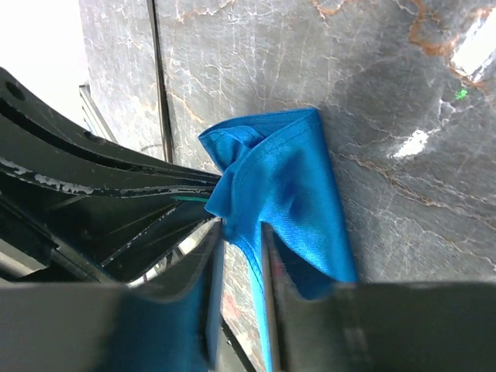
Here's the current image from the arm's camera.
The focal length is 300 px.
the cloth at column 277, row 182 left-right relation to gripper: right
